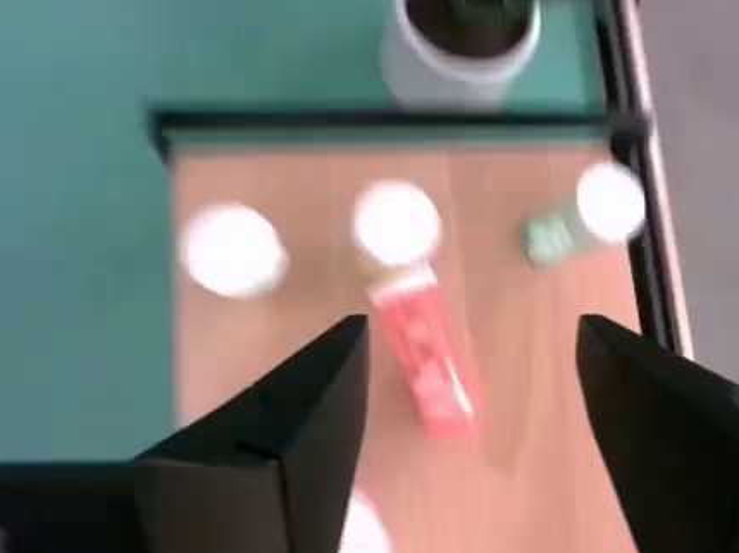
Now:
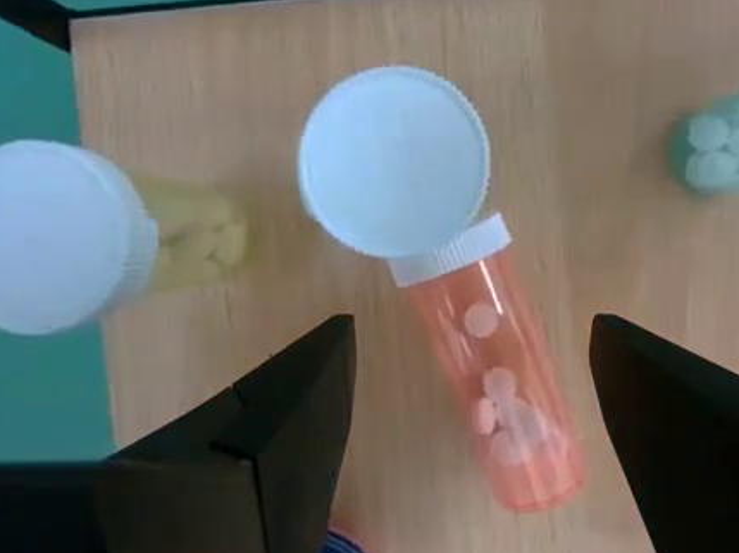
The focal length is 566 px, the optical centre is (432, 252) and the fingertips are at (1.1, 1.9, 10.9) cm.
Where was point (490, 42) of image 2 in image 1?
[423, 178]
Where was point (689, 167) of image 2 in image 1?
[530, 250]
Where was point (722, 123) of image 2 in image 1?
[545, 228]
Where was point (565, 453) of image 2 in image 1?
[471, 406]
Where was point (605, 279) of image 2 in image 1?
[487, 308]
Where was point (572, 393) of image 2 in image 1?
[471, 376]
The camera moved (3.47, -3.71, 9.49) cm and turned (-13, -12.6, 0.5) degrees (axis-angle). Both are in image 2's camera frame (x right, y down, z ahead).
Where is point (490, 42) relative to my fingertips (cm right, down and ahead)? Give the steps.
In image 1: (423, 178)
Lens distortion: small
Without the rotation = (423, 178) rotated by (13, 12.6, -0.5) degrees = (552, 37)
Disparity in x = 552 − 490 = 62 px
Pixels from centre = 552 − 432 = 120 px
Depth = (focal length × move right − pixels from centre × move ahead) / disparity = (566 × 3.47 − 120 × 9.49) / 62 = (1964.02 − 1138.8) / 62 = 825.22 / 62 = 13.3 cm
Right of the camera = (x − centre x) × depth / focal length = (490 − 432) × 13.3 / 566 = 1.4 cm
Down from the camera = (y − centre y) × depth / focal length = (42 − 252) × 13.3 / 566 = -4.9 cm
Offset = (right, down, depth) − fingertips = (1.4, -4.9, 13.3) − (1.1, 1.9, 10.9) = (0.3, -6.8, 2.4) cm
Would closing now pinch that exact spot? no
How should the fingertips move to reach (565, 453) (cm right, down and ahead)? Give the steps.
In image 1: (471, 406)
Lens distortion: small
Without the rotation = (471, 406) rotated by (13, 12.6, -0.5) degrees = (598, 276)
Disparity in y = 276 − 453 = -177 px
Pixels from centre = 276 − 252 = 24 px
Depth = (focal length × move down − pixels from centre × move ahead) / disparity = (566 × (-3.71) − 24 × 9.49) / (-177) = (-2099.86 − 227.76) / (-177) = -2327.62 / (-177) = 13.2 cm
Right of the camera = (x − centre x) × depth / focal length = (565 − 432) × 13.2 / 566 = 3.1 cm
Down from the camera = (y − centre y) × depth / focal length = (453 − 252) × 13.2 / 566 = 4.7 cm
Offset = (right, down, depth) − fingertips = (3.1, 4.7, 13.2) − (1.1, 1.9, 10.9) = (2.0, 2.8, 2.3) cm
Would closing now pinch that exact spot? no
